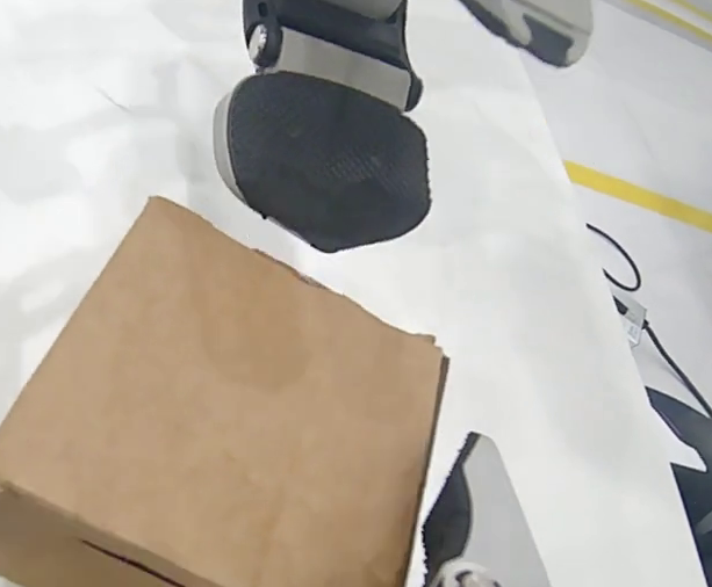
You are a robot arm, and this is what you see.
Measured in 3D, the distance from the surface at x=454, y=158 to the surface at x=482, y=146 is 3.5 cm.
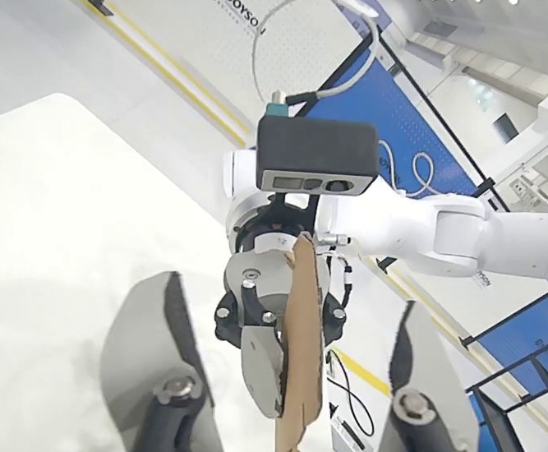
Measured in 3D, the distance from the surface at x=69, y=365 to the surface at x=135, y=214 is 26.9 cm.
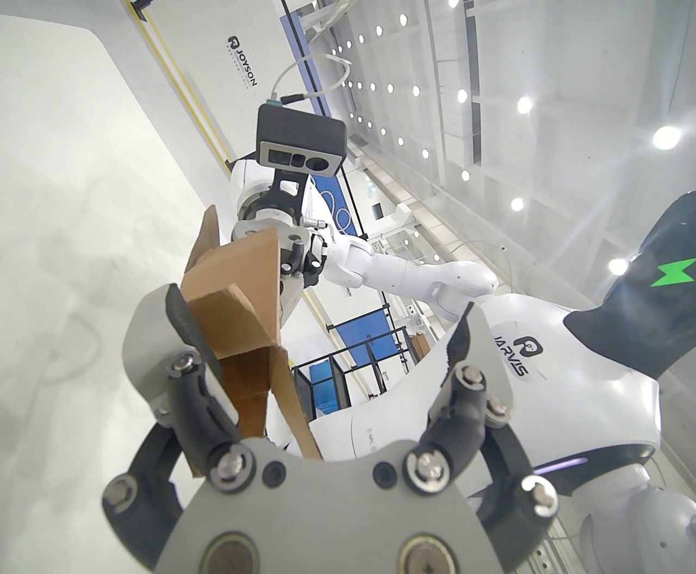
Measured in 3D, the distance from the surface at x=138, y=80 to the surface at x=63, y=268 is 225.3 cm.
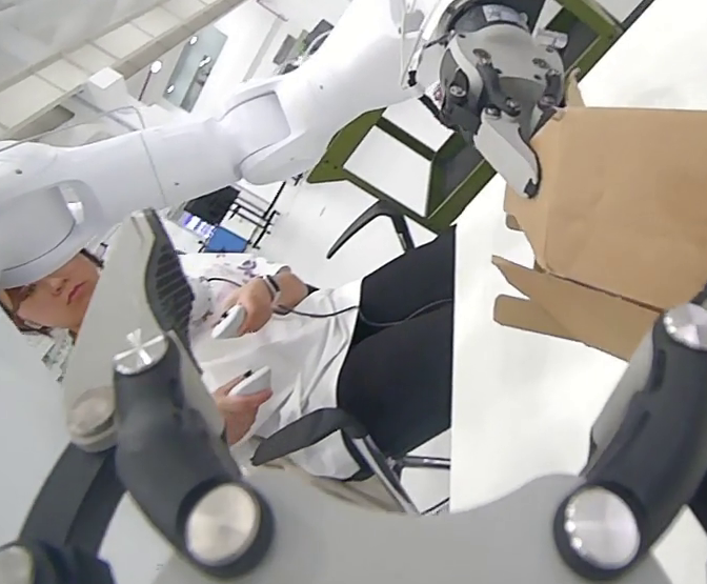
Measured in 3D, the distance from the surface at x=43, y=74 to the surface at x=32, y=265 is 559.7 cm.
